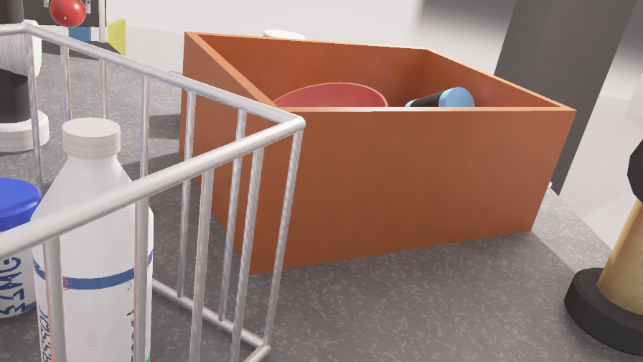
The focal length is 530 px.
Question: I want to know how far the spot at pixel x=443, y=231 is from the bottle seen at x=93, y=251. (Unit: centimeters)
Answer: Approximately 42.9 centimeters

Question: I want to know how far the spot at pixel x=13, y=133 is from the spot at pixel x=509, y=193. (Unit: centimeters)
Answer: Approximately 61.9 centimeters

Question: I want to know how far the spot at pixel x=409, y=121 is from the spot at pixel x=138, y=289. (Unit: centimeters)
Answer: Approximately 34.0 centimeters

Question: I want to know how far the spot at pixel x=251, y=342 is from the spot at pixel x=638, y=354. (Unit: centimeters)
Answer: Approximately 36.6 centimeters

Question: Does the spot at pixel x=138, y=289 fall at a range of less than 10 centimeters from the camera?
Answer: No

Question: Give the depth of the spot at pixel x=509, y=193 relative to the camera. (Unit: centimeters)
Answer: Approximately 65.0 centimeters

